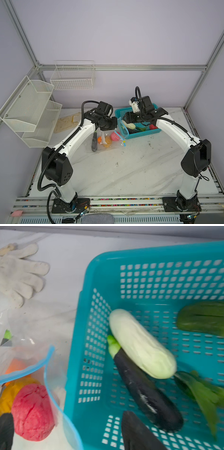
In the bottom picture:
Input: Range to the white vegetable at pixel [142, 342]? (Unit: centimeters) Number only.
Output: 26.8
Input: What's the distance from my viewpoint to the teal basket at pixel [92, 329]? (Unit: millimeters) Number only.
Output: 255
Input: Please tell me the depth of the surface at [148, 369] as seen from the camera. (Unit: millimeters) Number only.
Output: 273
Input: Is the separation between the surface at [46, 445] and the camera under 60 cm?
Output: yes
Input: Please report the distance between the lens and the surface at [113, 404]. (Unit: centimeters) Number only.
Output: 29.9
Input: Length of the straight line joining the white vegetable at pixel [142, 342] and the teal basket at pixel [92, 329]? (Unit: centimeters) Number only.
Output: 7.8
